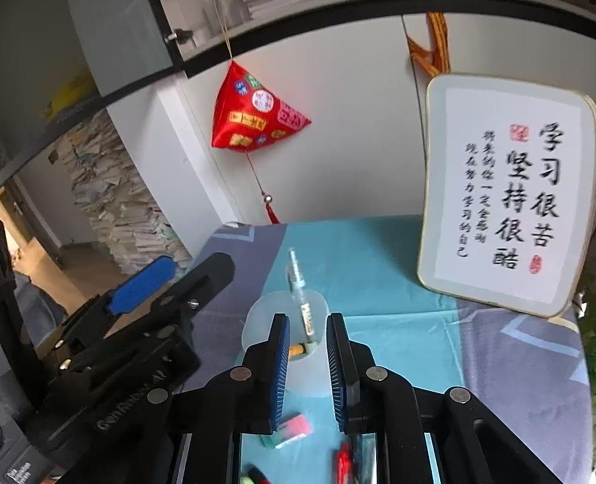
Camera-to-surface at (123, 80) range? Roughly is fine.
41 cm.
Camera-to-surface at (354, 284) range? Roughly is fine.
33 cm.
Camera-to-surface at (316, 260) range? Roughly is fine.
39 cm.
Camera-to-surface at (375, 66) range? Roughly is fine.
42 cm.
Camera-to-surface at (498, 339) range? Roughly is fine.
21 cm.
